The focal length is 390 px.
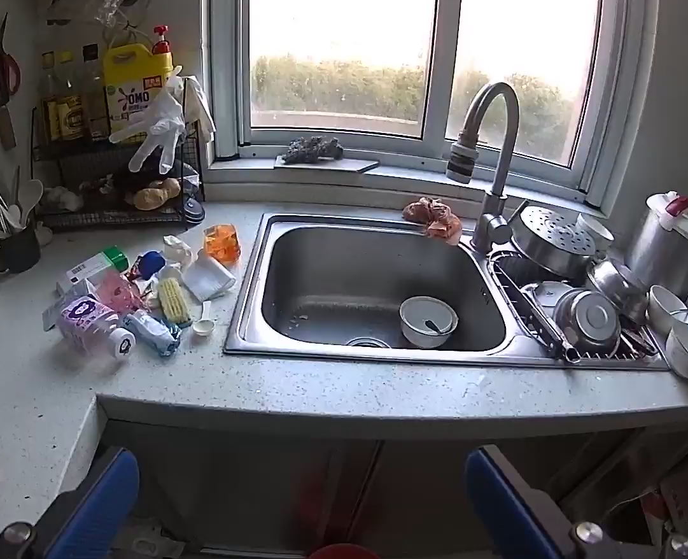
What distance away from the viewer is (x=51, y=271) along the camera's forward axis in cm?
57.1

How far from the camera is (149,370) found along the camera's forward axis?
41.6 centimetres

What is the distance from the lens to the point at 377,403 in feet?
1.366

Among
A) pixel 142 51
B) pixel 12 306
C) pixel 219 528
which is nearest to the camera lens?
pixel 12 306

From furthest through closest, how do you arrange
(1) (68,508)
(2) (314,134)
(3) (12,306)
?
(2) (314,134) → (3) (12,306) → (1) (68,508)

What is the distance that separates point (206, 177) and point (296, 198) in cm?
20.9

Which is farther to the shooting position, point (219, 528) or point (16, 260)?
point (219, 528)

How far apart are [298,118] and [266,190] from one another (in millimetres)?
199

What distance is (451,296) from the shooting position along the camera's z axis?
0.791 metres

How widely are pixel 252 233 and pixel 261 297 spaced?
192 mm

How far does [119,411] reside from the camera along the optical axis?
1.271ft

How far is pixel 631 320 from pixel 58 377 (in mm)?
961

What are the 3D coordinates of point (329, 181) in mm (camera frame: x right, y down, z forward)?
(-29, -216, 827)

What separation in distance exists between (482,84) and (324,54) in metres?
0.391

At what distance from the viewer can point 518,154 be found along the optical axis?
0.931 meters

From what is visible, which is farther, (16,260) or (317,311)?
(317,311)

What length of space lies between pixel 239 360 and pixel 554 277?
64.9 centimetres

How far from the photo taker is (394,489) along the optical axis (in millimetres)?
552

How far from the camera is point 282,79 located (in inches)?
31.39

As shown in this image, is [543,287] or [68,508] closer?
[68,508]

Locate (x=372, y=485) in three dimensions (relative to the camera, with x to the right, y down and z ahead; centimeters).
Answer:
(5.0, 31.8, 53.8)

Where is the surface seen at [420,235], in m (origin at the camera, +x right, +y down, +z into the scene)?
(0.158, -0.093, 0.785)

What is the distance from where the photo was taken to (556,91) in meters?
0.846
